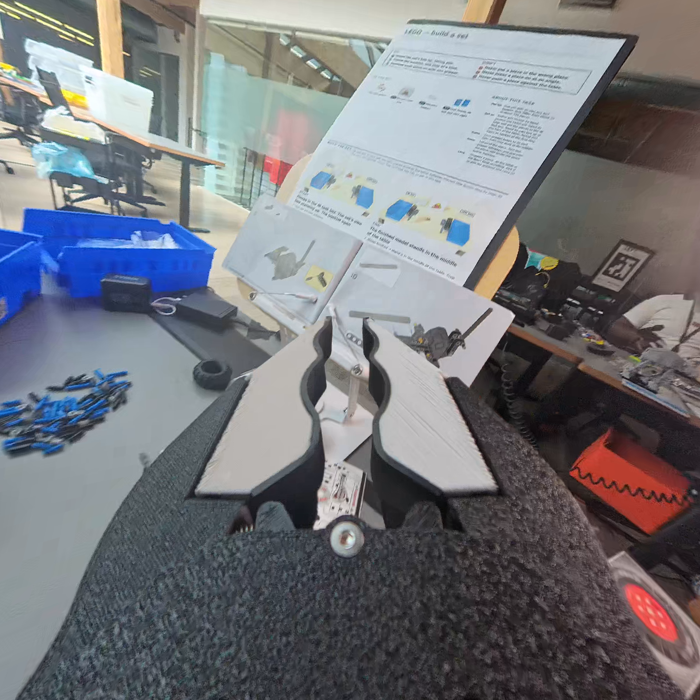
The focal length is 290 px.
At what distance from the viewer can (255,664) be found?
3.9 cm

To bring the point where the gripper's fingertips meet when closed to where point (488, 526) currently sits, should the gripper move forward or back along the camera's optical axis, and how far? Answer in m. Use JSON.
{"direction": "back", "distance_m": 0.095}

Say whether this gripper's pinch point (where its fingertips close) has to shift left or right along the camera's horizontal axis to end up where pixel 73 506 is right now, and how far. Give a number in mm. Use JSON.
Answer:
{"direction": "left", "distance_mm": 267}

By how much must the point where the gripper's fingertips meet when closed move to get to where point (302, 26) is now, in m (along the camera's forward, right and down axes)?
(3.430, -0.585, -3.937)

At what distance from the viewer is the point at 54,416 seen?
0.35 meters

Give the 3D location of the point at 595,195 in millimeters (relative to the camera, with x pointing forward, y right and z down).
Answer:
(2764, 2311, -1450)

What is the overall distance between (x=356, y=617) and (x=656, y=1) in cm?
411.1

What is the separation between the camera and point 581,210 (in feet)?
9.31

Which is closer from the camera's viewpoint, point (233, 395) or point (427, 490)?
point (427, 490)

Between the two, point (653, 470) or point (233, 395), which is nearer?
point (233, 395)

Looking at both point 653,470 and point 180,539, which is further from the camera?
point 653,470

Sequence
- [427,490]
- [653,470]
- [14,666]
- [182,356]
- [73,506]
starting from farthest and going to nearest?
1. [653,470]
2. [182,356]
3. [73,506]
4. [14,666]
5. [427,490]

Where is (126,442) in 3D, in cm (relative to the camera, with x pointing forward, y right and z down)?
(35.3, -26.9, 11.1)

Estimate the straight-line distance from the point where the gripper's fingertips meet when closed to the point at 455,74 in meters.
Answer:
0.42

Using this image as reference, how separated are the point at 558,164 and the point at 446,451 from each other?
3.90 metres

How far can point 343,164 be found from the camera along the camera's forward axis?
0.41m

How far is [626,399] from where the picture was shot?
1325 millimetres

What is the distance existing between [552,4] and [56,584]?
429.1cm

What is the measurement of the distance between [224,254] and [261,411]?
3.39 meters

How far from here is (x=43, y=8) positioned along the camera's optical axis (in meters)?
4.22

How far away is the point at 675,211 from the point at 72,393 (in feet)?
13.11

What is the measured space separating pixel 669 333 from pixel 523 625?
254.6 centimetres

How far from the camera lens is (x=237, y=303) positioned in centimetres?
215.7

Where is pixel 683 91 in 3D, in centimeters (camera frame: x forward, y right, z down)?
(236.8, 268.9, -208.3)

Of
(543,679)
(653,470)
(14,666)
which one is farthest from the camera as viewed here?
(653,470)

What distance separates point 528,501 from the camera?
6.2cm

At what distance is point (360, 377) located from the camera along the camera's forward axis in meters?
0.33
